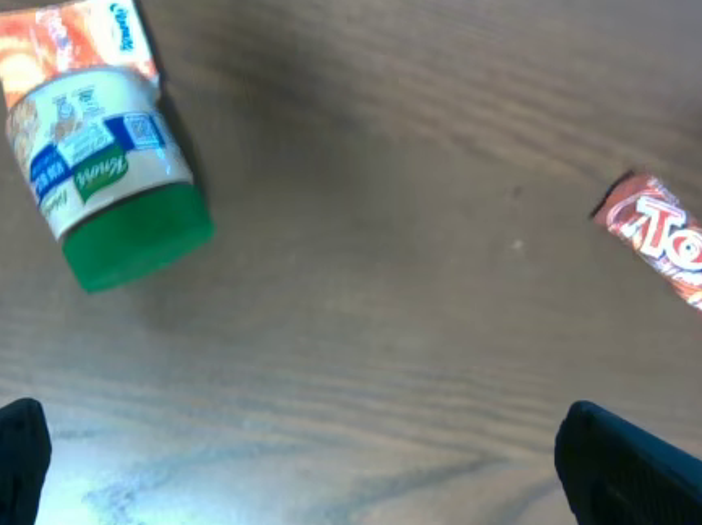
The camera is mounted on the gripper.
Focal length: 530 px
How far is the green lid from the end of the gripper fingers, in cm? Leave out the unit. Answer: 14.3
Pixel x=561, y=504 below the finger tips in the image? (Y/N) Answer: Y
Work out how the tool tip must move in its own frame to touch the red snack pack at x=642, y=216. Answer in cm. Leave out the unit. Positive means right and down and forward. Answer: (22.2, 6.1, 24.1)
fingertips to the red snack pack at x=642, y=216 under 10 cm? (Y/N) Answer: N
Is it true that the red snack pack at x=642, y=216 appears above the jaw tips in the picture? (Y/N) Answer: Y
